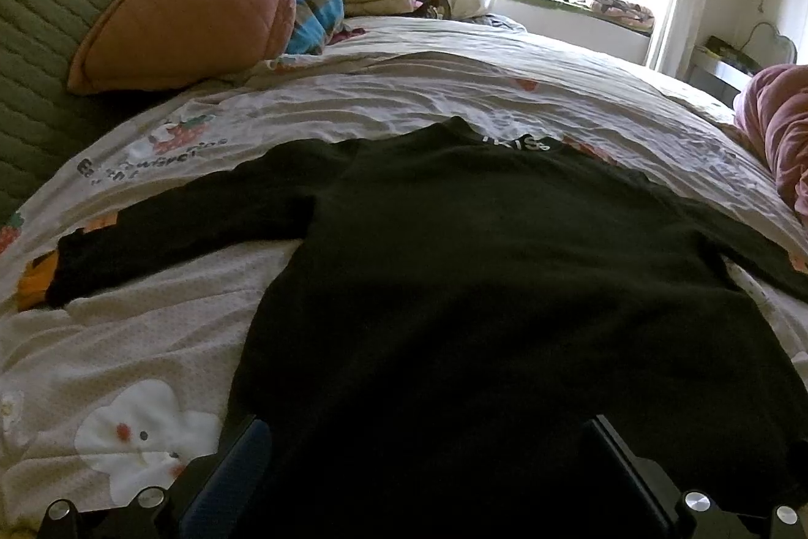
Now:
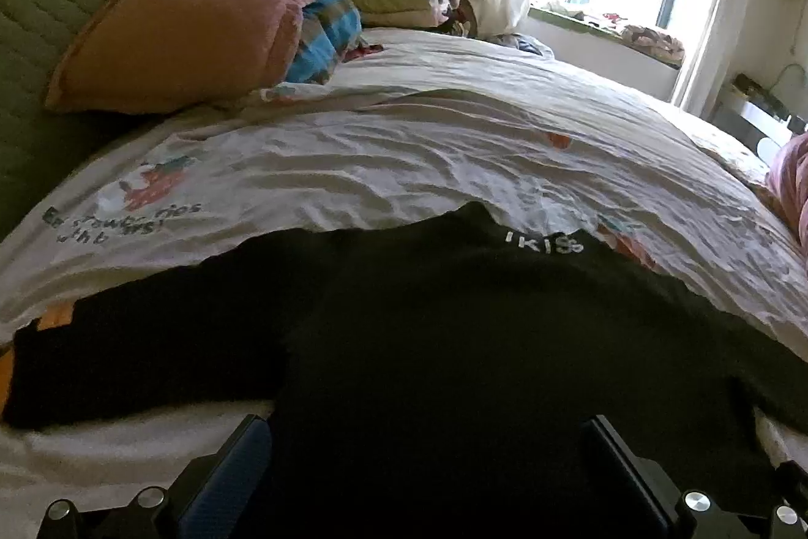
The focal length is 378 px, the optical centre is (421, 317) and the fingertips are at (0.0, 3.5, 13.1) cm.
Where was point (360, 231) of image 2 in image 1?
[364, 140]
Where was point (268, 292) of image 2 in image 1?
[294, 175]
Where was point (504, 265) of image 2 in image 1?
[482, 155]
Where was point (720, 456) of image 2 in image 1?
[695, 286]
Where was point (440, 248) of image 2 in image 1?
[428, 147]
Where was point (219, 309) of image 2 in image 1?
[254, 188]
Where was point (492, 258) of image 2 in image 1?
[472, 151]
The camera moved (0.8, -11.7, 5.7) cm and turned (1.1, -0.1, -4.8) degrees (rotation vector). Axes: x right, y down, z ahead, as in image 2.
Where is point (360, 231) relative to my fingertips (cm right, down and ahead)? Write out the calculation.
Match in image 1: (364, 140)
Lens distortion: too large to triangulate
Depth ≈ 33.4 cm
Right of the camera ≈ -5.6 cm
Down from the camera ≈ -7.8 cm
From the fingertips = (right, down, depth) − fingertips = (-5.6, -7.8, 33.4) − (0.0, 3.5, 13.1) = (-5.6, -11.3, 20.3) cm
Between the fingers? no
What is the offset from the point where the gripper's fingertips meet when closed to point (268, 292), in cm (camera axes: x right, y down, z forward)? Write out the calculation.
Match in image 1: (294, 175)
Lens distortion: too large to triangulate
Depth ≈ 26.8 cm
Right of the camera ≈ -11.5 cm
Down from the camera ≈ -1.9 cm
From the fingertips = (right, down, depth) − fingertips = (-11.5, -1.9, 26.8) − (0.0, 3.5, 13.1) = (-11.5, -5.4, 13.7) cm
Between the fingers? no
